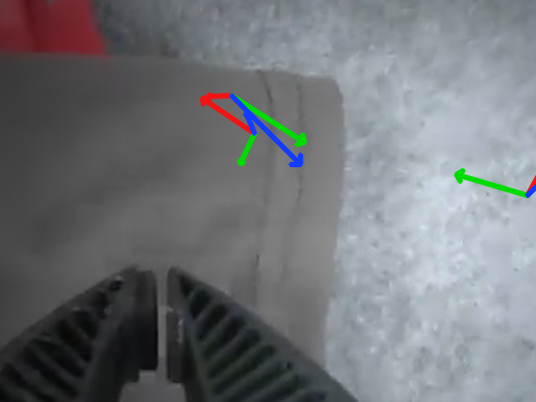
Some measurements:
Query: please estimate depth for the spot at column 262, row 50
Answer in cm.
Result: The depth of the spot at column 262, row 50 is 18.2 centimetres.
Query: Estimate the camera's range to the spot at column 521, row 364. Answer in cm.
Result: The spot at column 521, row 364 has a depth from the camera of 20.7 centimetres.
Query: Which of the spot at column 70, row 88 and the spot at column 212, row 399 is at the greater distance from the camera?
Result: Of the spot at column 70, row 88 and the spot at column 212, row 399, the one sitting further away is the spot at column 70, row 88.
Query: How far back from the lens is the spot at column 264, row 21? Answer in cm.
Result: The range from the camera to the spot at column 264, row 21 is 18.1 centimetres.
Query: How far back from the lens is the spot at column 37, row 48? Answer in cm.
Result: The photo places the spot at column 37, row 48 at a depth of 13.7 centimetres.
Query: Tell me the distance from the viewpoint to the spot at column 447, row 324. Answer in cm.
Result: Relative to the camera, the spot at column 447, row 324 sits at a depth of 20.1 centimetres.
